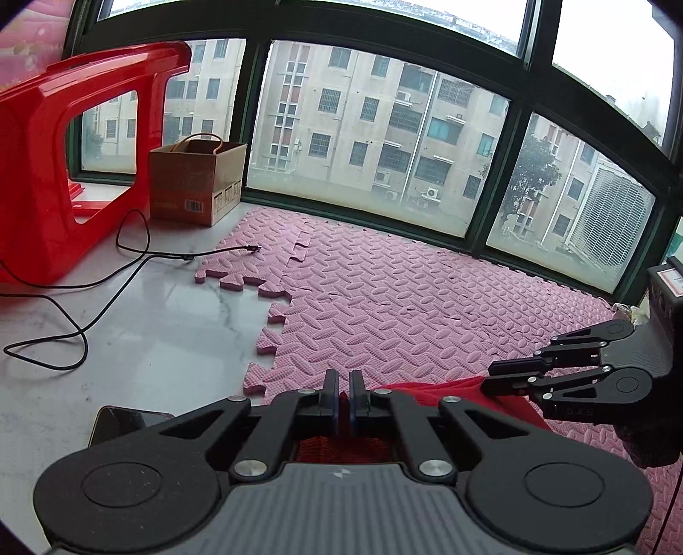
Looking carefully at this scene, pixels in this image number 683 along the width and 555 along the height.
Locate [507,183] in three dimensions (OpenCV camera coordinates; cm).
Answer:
(38.1, -27.3, 63.2)

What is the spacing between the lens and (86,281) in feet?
1.128

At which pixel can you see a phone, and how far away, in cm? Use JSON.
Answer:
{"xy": [124, 422], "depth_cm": 20.3}

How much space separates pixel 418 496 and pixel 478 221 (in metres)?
0.755

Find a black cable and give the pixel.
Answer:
(106,278)

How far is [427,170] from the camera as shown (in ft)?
2.223

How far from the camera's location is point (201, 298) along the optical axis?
38.0 centimetres

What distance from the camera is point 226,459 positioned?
72 millimetres

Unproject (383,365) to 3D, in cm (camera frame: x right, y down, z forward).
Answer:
(4.4, 7.0, 34.1)

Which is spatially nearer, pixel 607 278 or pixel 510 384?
pixel 510 384

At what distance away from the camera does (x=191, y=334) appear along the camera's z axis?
0.325 metres

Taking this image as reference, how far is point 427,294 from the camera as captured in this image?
0.495 meters

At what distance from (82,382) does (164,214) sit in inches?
16.38

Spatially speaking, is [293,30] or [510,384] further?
[293,30]

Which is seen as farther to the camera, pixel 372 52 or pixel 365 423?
pixel 372 52

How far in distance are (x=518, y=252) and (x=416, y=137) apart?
0.410m

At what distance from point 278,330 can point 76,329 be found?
0.827 feet

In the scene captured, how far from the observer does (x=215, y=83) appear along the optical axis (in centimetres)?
56.6

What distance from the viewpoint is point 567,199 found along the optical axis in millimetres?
663

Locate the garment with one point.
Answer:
(431, 391)
